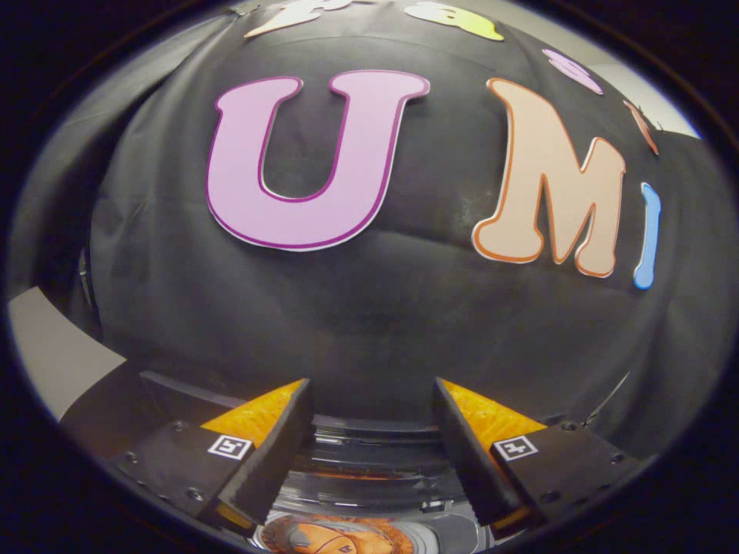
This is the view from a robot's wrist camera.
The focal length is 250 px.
In this image, is point (265, 433) over 6.7 inches away from the camera? No.
What's the straight distance from point (462, 322) over to point (265, 433) in inches? 11.2
Tell me which of point (462, 322) and point (530, 212) sits nearer to the lens. point (530, 212)
I need to know: is point (580, 238) over 20 inches from the camera? No.
I want to know how far point (552, 162) is from the camera. In inches, please. 8.6
depth from camera for point (420, 201)
In inches, please. 10.5
